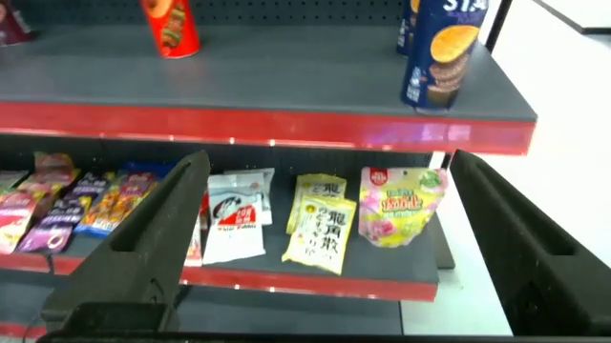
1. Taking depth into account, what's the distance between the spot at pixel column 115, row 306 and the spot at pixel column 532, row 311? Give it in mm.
97 millimetres.
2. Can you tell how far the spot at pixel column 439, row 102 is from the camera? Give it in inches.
13.1 inches.
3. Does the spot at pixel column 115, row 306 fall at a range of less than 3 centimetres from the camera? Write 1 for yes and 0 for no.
0
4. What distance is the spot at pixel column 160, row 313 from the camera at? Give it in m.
0.063 metres.
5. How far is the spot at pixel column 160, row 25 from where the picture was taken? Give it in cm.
43.7 centimetres.
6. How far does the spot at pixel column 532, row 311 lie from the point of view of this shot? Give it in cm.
7.9 centimetres.
